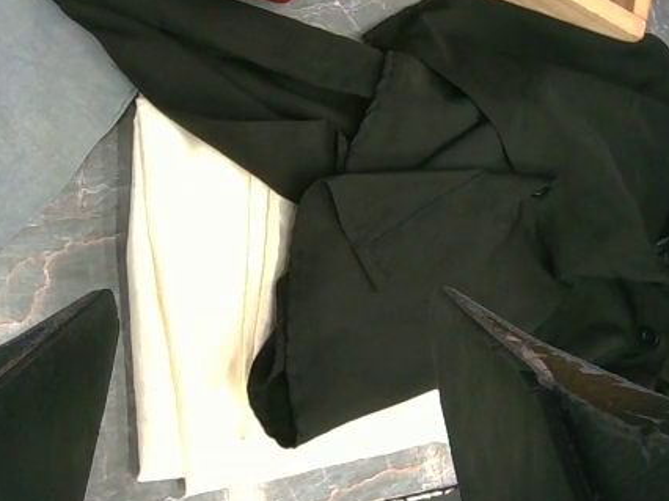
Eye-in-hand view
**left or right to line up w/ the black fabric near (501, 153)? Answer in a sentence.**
The answer is right.

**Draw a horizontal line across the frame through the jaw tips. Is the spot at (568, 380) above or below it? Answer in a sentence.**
The spot at (568, 380) appears below the jaw tips in the frame.

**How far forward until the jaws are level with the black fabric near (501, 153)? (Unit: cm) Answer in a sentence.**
I'd say 19.6 centimetres.

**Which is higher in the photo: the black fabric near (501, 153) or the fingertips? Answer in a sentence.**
In the photo, the black fabric near (501, 153) appears higher than the fingertips.

